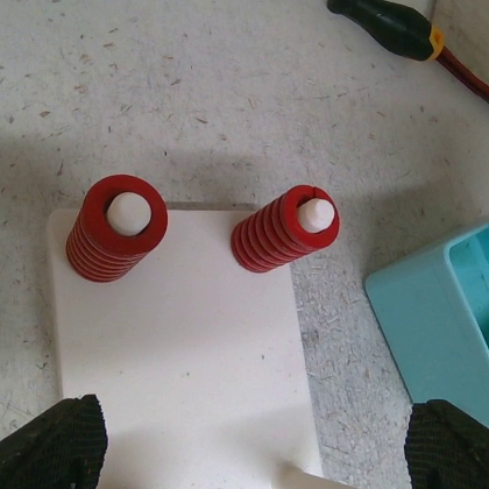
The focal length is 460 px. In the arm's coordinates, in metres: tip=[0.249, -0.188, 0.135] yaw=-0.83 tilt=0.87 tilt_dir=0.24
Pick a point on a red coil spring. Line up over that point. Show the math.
Red coil spring: pixel (269, 240)
Going straight down, the gripper lands at: (130, 413)
Offset right in the image ≈ 0.048 m
Offset up in the image ≈ 0.074 m
Image right, in the arm's axes = (cos(yaw), sin(yaw)) = (cos(-0.83), sin(-0.83)) = (0.675, -0.738)
Image up, in the arm's axes = (-sin(yaw), cos(yaw)) = (0.738, 0.675)
Move = offset right × image right + offset up × image up = 0.048 × (0.675, -0.738) + 0.074 × (0.738, 0.675) = (0.087, 0.015) m
Goal = tip + move = (0.249, -0.188) + (0.087, 0.015) = (0.336, -0.173) m
Distance to move = √(0.087² + 0.015²) = 0.088 m
Already lined up (within 0.02 m)? 0.088 ≥ 0.02, so no
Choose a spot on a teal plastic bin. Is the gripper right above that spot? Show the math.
Teal plastic bin: pixel (484, 351)
Going straight down, the gripper lands at: (130, 413)
Offset right in the image ≈ 0.164 m
Offset up in the image ≈ 0.029 m
Image right, in the arm's axes = (cos(yaw), sin(yaw)) = (cos(-0.83), sin(-0.83)) = (0.675, -0.738)
Image up, in the arm's axes = (-sin(yaw), cos(yaw)) = (0.738, 0.675)
Move = offset right × image right + offset up × image up = 0.164 × (0.675, -0.738) + 0.029 × (0.738, 0.675) = (0.132, -0.101) m
Goal = tip + move = (0.249, -0.188) + (0.132, -0.101) = (0.381, -0.289) m
Distance to move = √(0.132² + (-0.101)²) = 0.166 m
Lined up (within 0.02 m)? 0.166 ≥ 0.02, so no
